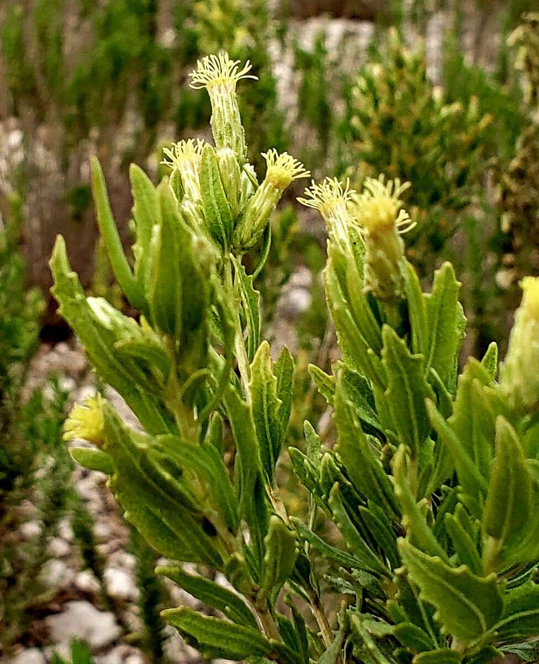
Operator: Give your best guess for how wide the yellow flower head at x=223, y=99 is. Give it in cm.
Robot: 0.8cm
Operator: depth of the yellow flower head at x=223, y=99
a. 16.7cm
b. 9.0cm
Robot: a
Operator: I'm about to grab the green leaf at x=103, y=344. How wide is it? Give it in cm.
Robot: 0.7cm
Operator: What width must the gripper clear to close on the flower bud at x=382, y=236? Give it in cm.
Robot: 0.7cm
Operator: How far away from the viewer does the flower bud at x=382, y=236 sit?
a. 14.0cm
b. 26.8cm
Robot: a
